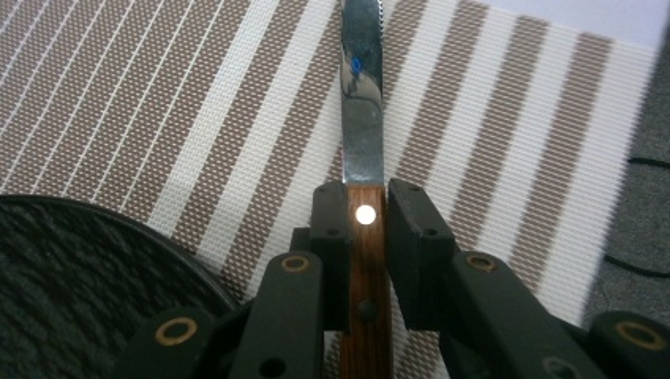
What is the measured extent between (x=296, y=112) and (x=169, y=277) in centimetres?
7.1

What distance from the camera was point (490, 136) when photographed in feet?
0.403

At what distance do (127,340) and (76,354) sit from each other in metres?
0.018

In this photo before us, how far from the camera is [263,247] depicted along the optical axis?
0.402ft

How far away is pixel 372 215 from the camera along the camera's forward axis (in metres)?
0.092

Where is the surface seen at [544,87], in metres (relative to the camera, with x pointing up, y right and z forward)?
(0.037, 0.077, 0.125)

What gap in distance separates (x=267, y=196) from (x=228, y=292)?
0.039 meters

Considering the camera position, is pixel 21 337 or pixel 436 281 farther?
pixel 21 337

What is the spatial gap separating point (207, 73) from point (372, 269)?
0.336 ft

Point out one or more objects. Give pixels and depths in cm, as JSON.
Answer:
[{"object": "striped placemat", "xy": [157, 119], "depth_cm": 13.5}, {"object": "table knife", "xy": [362, 95], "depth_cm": 9.7}]

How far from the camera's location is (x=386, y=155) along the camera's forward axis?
0.409ft

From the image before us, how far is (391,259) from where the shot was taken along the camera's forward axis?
3.41 inches

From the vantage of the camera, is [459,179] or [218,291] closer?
[218,291]

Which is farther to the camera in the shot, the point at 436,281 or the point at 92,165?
the point at 92,165

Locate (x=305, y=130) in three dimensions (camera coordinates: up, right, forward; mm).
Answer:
(22, -11, 129)

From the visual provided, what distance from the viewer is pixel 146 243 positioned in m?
0.102

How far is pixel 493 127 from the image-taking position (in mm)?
123

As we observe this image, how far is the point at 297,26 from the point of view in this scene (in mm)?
137
